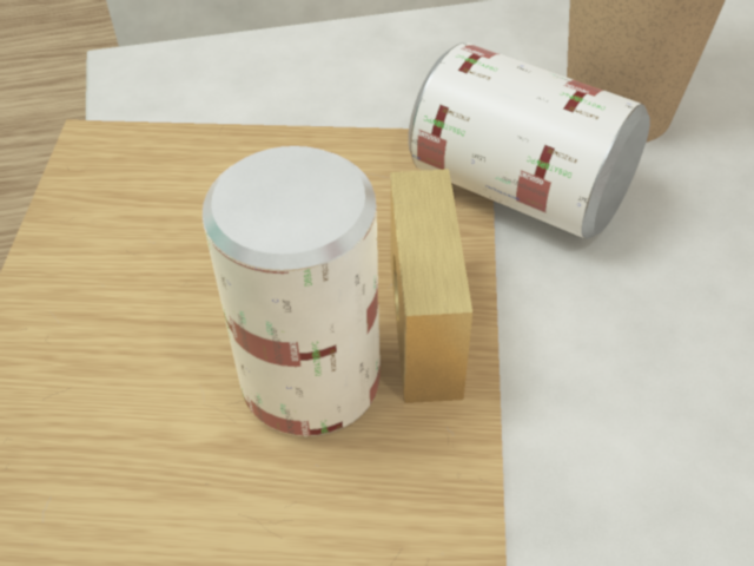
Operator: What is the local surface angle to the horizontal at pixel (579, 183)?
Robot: Approximately 65 deg.
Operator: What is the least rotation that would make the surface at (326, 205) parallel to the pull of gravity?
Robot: Approximately 90 deg.
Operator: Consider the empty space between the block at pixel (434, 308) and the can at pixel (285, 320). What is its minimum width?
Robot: Approximately 1.0 cm.
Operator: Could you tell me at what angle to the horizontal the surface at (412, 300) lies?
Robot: Approximately 0 deg.
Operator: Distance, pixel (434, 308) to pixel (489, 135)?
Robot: Approximately 12.4 cm.
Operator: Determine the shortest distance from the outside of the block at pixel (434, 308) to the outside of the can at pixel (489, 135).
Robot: Approximately 3.4 cm.
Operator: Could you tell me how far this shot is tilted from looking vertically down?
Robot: Approximately 41 deg.
